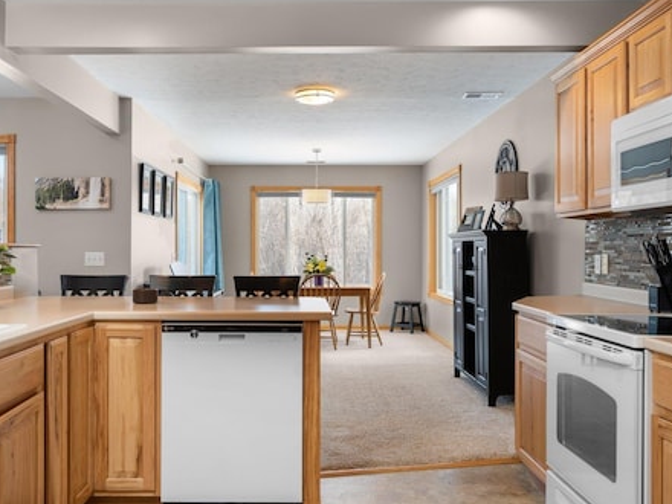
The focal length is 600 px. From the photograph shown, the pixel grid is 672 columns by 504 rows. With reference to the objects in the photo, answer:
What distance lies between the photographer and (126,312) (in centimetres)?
255

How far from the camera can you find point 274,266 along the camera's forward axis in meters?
8.94

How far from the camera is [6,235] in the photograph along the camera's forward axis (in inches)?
189

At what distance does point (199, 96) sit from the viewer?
186 inches

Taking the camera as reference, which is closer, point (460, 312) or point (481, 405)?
point (481, 405)

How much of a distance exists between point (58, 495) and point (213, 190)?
6184 mm

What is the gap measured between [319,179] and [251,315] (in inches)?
250

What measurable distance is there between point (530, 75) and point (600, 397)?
2.85 m

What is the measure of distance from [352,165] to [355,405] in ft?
16.0

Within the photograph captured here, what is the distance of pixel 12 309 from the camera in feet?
8.73

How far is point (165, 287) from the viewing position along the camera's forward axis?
361cm

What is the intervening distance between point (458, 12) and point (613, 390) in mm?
1925

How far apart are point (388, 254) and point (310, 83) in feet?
15.4

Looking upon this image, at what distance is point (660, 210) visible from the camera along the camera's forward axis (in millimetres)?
2564

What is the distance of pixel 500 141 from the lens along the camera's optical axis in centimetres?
537

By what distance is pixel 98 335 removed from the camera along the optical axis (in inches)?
99.6

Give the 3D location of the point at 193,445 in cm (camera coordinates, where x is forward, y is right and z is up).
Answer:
(253, -61, -81)

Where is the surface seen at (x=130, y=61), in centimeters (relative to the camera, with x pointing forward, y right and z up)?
(379, -135, 125)

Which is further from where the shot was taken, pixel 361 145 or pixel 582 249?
pixel 361 145

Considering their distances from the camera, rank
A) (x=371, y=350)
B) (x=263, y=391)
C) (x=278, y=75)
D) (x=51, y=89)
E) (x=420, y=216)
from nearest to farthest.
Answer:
(x=263, y=391) → (x=51, y=89) → (x=278, y=75) → (x=371, y=350) → (x=420, y=216)

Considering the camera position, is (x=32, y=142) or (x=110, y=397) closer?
(x=110, y=397)

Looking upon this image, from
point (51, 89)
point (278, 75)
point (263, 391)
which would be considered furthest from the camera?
point (278, 75)

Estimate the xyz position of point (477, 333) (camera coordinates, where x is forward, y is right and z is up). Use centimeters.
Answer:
(492, 113, -65)
